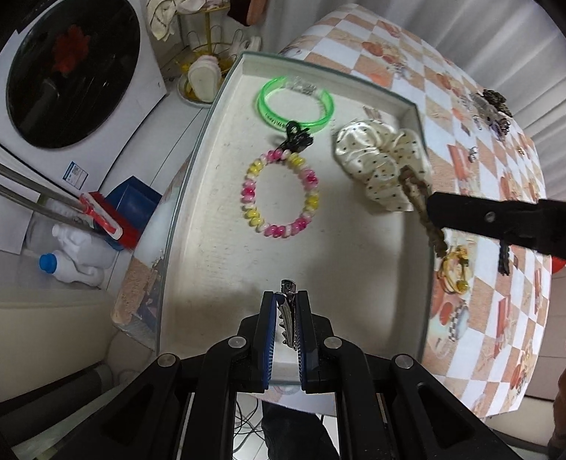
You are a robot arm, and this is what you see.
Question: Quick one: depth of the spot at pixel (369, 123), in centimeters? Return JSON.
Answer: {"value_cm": 19.7}

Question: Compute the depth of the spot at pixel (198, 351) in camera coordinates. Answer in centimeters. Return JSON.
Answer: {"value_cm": 15.5}

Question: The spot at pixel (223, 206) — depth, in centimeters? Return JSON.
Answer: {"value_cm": 18.4}

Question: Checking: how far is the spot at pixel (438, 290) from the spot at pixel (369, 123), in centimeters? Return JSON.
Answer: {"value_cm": 19.0}

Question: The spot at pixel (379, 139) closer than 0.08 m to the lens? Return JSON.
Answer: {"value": false}

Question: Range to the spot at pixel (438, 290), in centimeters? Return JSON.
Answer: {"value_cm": 20.2}

